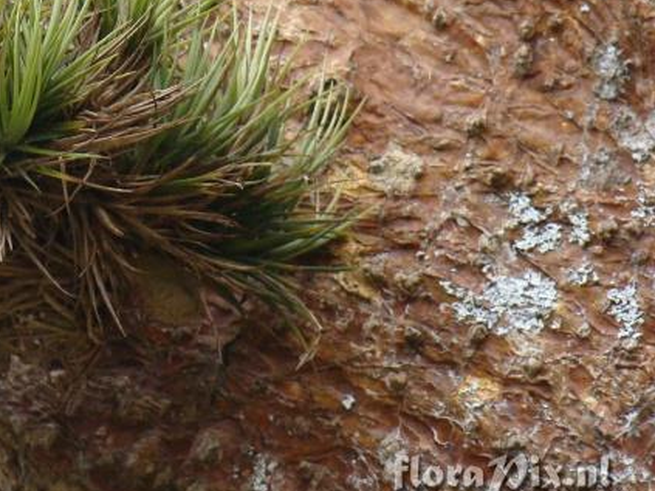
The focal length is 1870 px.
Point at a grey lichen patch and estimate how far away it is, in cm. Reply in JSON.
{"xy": [507, 302], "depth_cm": 34.0}
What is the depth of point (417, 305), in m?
0.342
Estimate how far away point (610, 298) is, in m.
0.336
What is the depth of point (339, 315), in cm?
34.3
